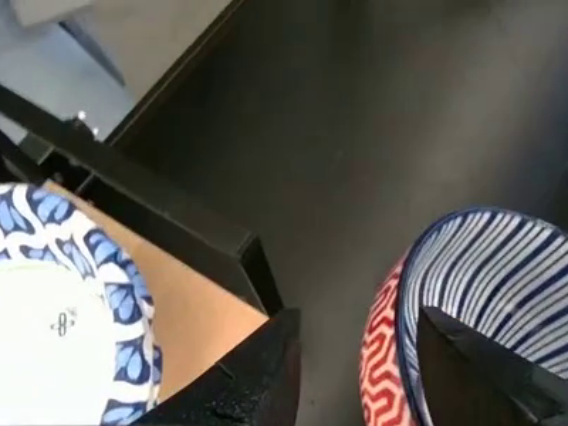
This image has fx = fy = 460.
Query: Which direction and how far sideways to align the fingertips with the small bowl near (493, 267), in m? Count left as positive.
Result: -0.055
Query: Along the approach axis only, how far from the fingertips to the small bowl near (493, 267), in m?
Result: 0.074
